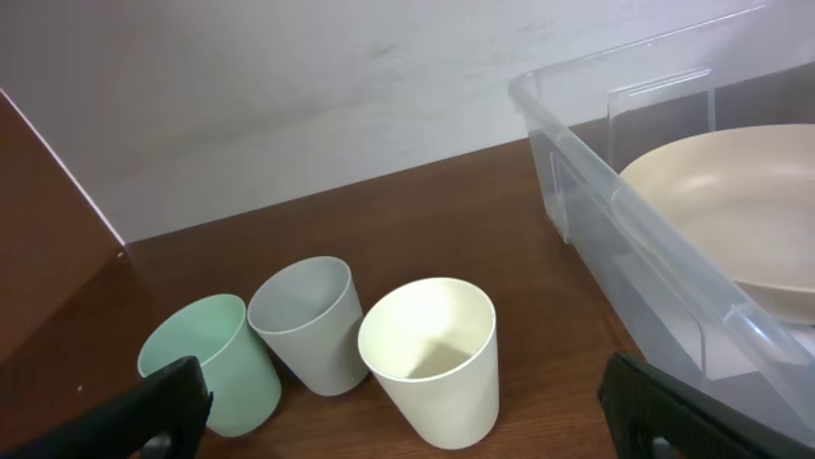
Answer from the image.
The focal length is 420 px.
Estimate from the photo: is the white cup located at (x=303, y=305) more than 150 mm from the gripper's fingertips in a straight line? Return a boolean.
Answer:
true
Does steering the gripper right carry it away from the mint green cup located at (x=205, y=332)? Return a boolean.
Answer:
true
